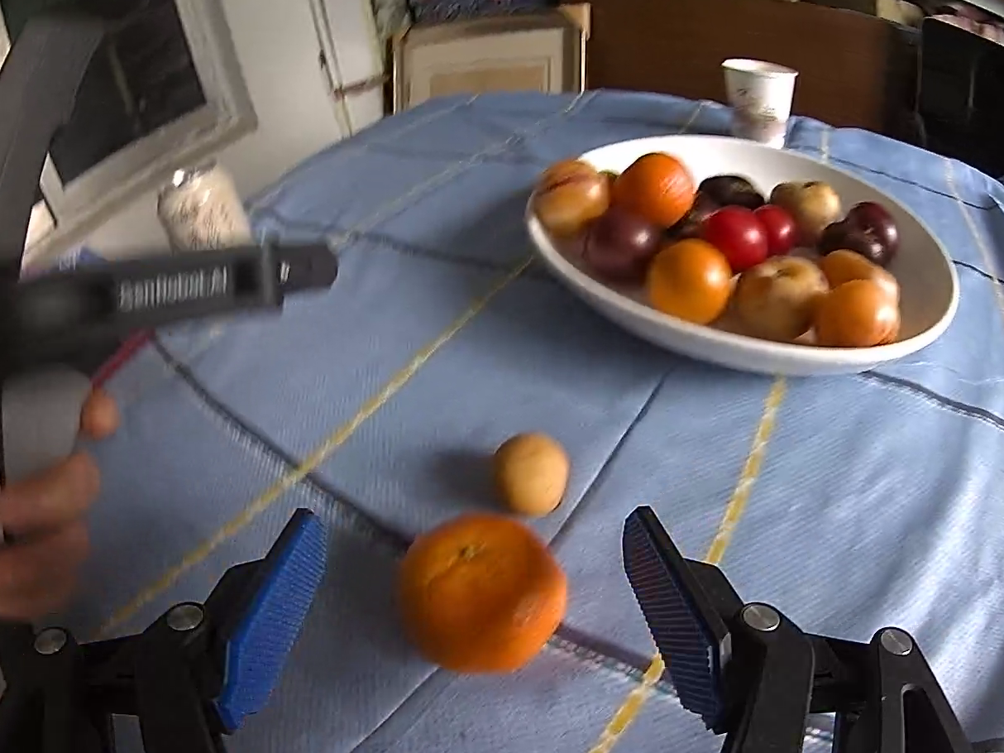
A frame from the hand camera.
Q1. When the white paper cup at pixel (760,90) is moved to the white can at pixel (199,206), does it go right or left in the photo?
A1. Left

Q2. which way does the white can at pixel (199,206) need to move to get to the small pale fruit at pixel (530,463)? left or right?
A2. Right

Q3. Using the white plate at pixel (631,310) as the anchor, say whether the white can at pixel (199,206) is right or left of it in the image.
A3. Left

Q4. The white paper cup at pixel (760,90) is fixed in place. Closer to the camera or farther from it: which way does the white plate at pixel (631,310) have to go to reach it?
A4. Farther

